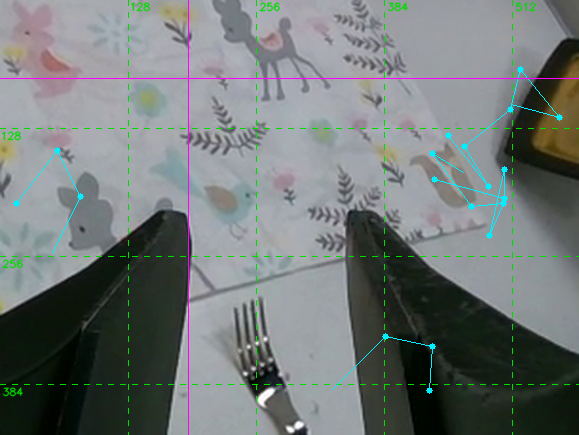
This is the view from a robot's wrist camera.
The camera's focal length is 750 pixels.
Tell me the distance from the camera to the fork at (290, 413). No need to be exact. about 46 cm
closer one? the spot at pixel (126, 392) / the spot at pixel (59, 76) the spot at pixel (126, 392)
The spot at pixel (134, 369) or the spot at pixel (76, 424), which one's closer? the spot at pixel (76, 424)
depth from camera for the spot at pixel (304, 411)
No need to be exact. about 47 cm
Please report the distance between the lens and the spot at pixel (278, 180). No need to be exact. about 54 cm
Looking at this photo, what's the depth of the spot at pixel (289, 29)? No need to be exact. about 62 cm
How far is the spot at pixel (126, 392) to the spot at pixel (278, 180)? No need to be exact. about 44 cm
